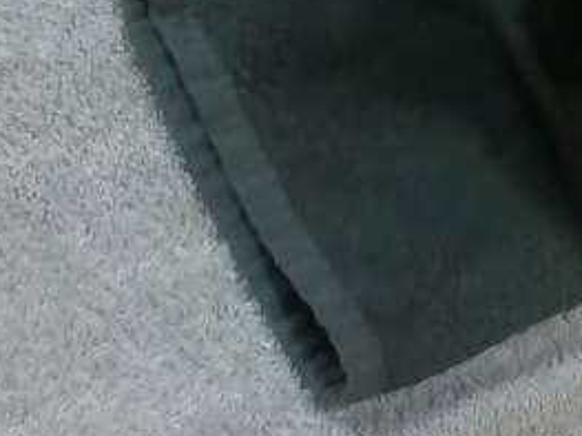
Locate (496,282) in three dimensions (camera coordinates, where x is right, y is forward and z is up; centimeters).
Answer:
(6.2, 40.6, -2.0)

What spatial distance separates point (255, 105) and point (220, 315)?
0.064 meters

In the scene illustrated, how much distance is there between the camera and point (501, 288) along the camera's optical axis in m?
0.407

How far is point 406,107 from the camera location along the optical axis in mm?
414

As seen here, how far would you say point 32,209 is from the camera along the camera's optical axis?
0.356 m

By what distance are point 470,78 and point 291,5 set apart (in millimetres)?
63

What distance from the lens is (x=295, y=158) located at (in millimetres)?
392

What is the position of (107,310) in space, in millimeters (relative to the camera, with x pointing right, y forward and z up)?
(-47, 358, -24)

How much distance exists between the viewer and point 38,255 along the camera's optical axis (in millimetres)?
354

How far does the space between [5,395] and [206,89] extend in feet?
0.337

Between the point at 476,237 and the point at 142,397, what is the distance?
0.378 feet

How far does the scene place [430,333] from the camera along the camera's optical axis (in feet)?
1.280

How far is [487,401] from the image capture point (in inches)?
15.78

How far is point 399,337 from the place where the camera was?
38.5 cm

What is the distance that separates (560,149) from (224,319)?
0.420ft

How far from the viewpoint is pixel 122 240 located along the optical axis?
1.198 ft

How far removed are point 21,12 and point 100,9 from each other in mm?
22

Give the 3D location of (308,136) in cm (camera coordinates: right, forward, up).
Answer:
(0.5, 39.6, 2.4)
